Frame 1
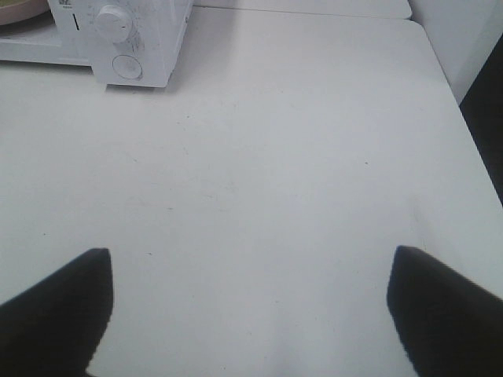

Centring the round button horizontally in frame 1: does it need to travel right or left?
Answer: right
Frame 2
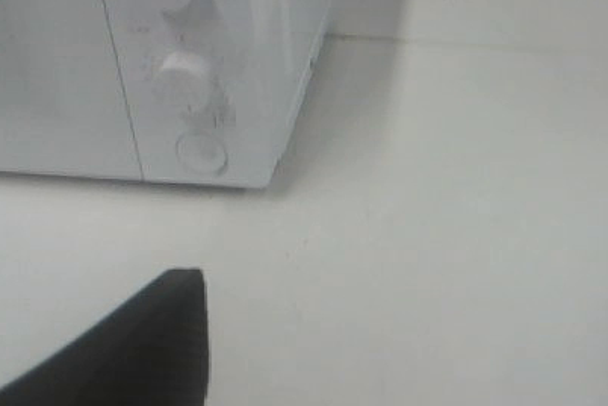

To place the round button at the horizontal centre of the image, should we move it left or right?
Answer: right
